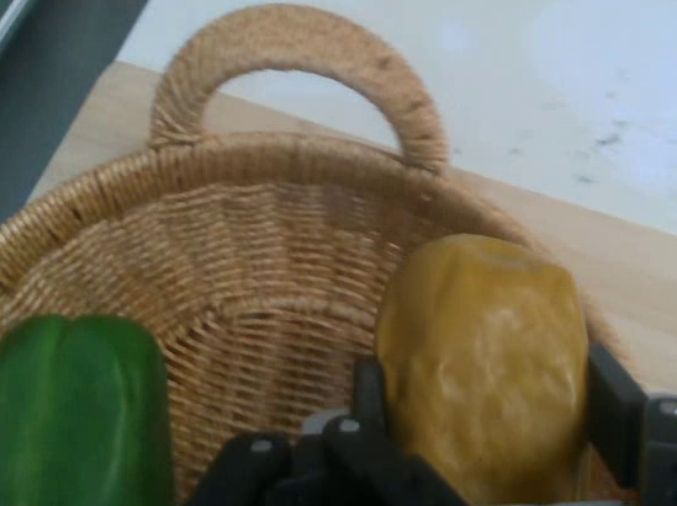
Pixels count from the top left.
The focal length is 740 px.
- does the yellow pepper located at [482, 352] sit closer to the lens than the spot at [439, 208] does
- yes
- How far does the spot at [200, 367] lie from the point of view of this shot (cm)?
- 31.7 cm
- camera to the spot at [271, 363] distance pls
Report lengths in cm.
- 31.7 cm
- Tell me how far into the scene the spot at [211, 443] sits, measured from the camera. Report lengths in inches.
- 12.0 in
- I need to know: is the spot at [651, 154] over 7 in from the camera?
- yes
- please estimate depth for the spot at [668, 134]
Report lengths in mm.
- 361 mm
